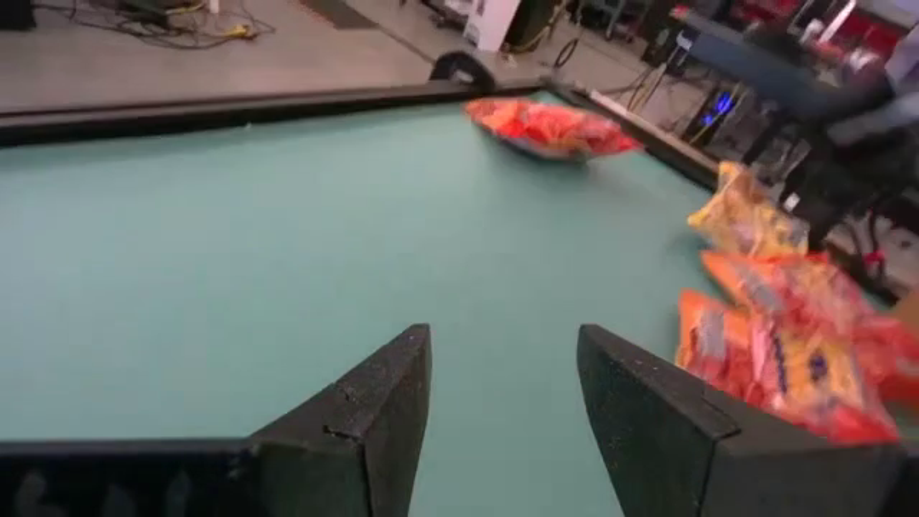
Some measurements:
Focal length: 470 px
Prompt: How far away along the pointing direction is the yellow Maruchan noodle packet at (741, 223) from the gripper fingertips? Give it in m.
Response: 0.335 metres.

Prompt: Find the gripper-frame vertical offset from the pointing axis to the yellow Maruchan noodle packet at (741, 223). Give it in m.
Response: Down 0.060 metres.

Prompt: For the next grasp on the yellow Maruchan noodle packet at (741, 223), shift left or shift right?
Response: Right.

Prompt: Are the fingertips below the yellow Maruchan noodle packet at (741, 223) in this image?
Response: Yes.

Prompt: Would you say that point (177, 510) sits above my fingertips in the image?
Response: No.

